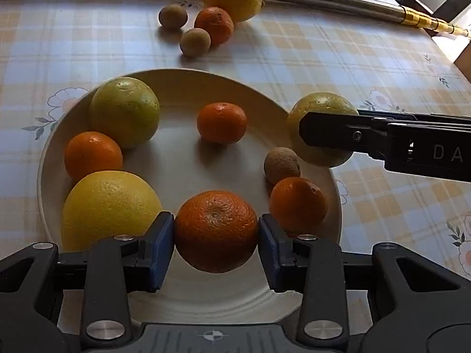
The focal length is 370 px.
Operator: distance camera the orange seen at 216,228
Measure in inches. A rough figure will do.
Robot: Depth: 5 inches.
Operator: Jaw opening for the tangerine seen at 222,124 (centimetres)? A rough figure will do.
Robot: 4 centimetres, roughly.
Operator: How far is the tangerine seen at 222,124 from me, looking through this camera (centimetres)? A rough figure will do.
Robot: It's roughly 26 centimetres from the lens.
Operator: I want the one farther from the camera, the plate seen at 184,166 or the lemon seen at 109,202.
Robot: I'd go with the plate.
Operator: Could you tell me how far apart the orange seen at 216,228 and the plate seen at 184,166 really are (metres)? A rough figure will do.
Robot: roughly 0.13 metres
